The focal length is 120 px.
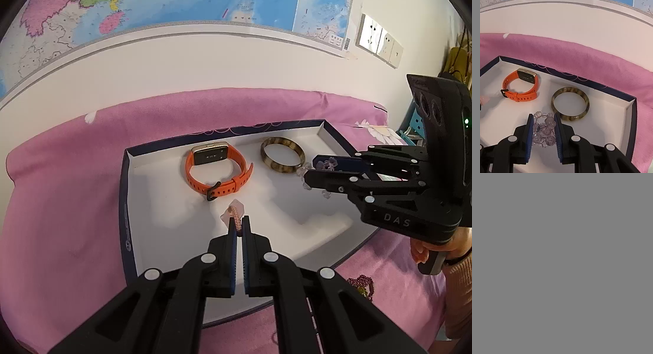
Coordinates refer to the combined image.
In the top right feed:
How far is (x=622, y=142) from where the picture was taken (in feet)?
0.473

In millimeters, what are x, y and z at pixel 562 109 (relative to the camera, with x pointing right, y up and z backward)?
(-6, -37, -178)

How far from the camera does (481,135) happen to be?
0.421ft

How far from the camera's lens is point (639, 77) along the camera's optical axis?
0.212 metres

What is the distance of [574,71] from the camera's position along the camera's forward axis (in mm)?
272

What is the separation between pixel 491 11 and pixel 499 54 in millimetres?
172

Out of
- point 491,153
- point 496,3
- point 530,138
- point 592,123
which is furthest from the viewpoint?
point 496,3

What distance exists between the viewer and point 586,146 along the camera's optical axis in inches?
2.83

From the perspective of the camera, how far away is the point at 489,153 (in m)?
0.058

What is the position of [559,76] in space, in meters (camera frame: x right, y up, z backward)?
(-0.013, 0.018, -0.204)

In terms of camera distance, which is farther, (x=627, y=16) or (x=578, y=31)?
(x=578, y=31)

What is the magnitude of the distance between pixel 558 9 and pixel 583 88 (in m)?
0.180

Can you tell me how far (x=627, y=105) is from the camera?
0.181m

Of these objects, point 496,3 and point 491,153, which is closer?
point 491,153

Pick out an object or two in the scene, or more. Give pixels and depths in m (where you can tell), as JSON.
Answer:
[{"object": "orange watch", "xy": [521, 86], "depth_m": 0.205}, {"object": "pink beaded bracelet", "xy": [480, 99]}, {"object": "brown mottled bangle", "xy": [570, 103]}, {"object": "clear purple flower-bead bracelet", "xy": [544, 132]}]

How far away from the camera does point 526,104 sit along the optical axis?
17.8cm

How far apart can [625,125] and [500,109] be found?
0.681ft

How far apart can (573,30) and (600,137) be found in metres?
0.217
